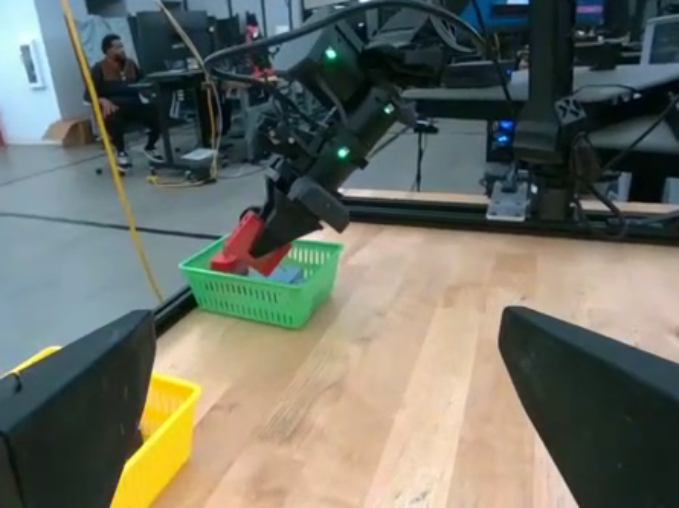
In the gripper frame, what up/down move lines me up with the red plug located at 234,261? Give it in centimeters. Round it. down 15 cm
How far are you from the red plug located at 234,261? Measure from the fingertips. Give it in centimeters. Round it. 44 cm
